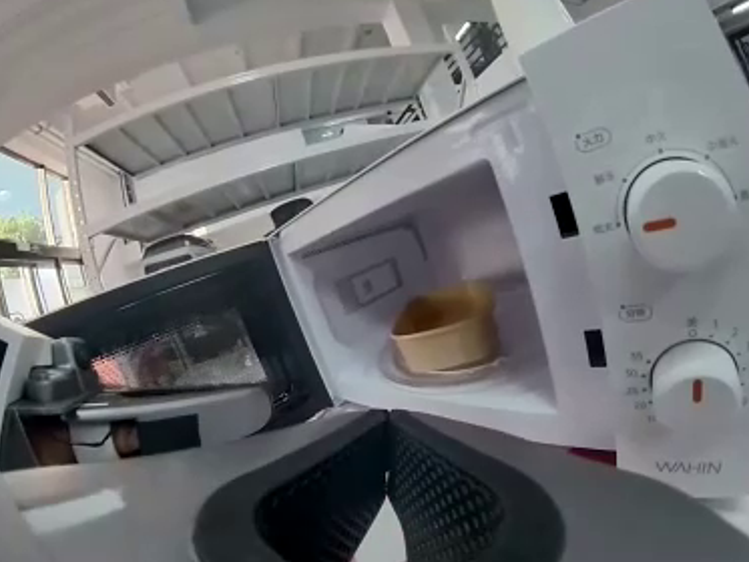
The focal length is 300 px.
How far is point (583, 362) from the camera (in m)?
0.158
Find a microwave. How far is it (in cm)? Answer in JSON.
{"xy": [607, 191], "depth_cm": 10.3}
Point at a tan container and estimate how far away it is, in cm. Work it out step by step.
Location: (446, 330)
Edge pixels: (392, 339), (493, 321)
Span in the image = √((493 - 392)² + (339 - 321)²) = 103 px
True span ≈ 10.0 cm
Depth = focal length × true span / span in the image = 300 × 10.0 / 103 = 29.1 cm
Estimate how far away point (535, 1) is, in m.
0.230
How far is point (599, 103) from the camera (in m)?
0.094
